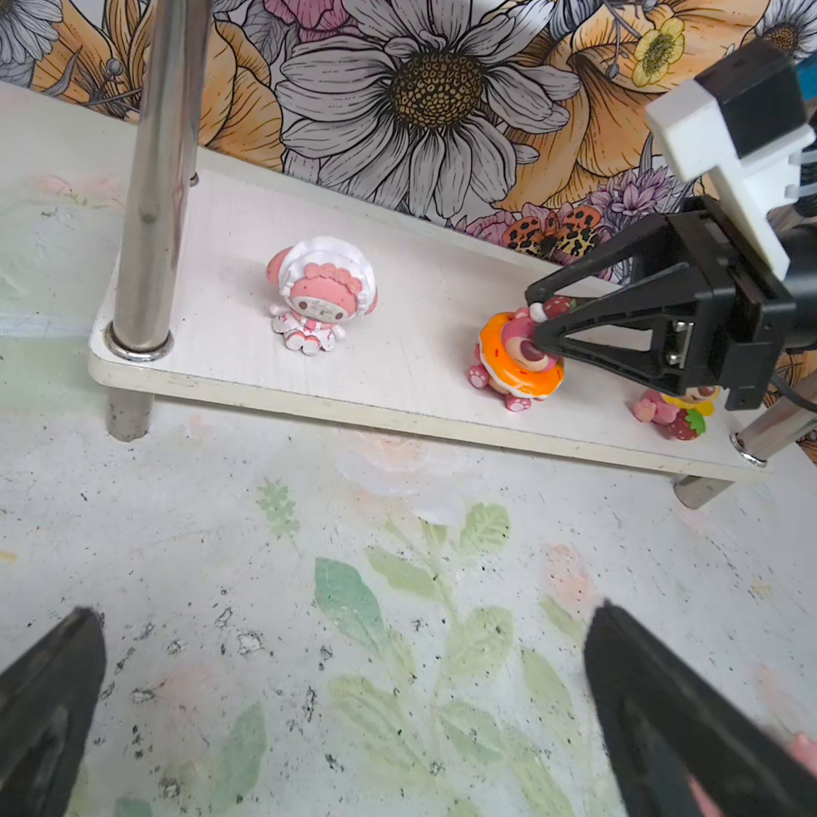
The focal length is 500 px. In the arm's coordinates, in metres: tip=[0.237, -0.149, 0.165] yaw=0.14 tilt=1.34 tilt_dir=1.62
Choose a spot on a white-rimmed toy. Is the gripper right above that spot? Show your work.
White-rimmed toy: at (323, 297)
Where the gripper would land: (189, 812)
Offset right in the image: about 0.006 m
Offset up in the image: about 0.169 m
Image right, in the arm's axes = (cos(yaw), sin(yaw)) = (cos(0.14), sin(0.14)) = (0.990, 0.140)
Image up, in the arm's axes = (-sin(yaw), cos(yaw)) = (-0.140, 0.990)
Move = offset right * image right + offset up * image up = 0.006 * (0.990, 0.140) + 0.169 * (-0.140, 0.990) = (-0.018, 0.168) m
Goal = tip + move = (0.237, -0.149) + (-0.018, 0.168) = (0.219, 0.019) m
Length of the move = sqrt((-0.018)^2 + 0.168^2) = 0.169 m
Lined up (within 0.02 m)? 0.169 >= 0.02, so no
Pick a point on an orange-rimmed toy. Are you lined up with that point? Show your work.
Orange-rimmed toy: at (510, 359)
Where the gripper would land: (189, 812)
Offset right in the image: about 0.127 m
Offset up in the image: about 0.184 m
Image right, in the arm's axes = (cos(yaw), sin(yaw)) = (cos(0.14), sin(0.14)) = (0.990, 0.140)
Image up, in the arm's axes = (-sin(yaw), cos(yaw)) = (-0.140, 0.990)
Move = offset right * image right + offset up * image up = 0.127 * (0.990, 0.140) + 0.184 * (-0.140, 0.990) = (0.100, 0.200) m
Goal = tip + move = (0.237, -0.149) + (0.100, 0.200) = (0.337, 0.051) m
Length of the move = sqrt(0.100^2 + 0.200^2) = 0.224 m
Lined up (within 0.02 m)? 0.224 >= 0.02, so no
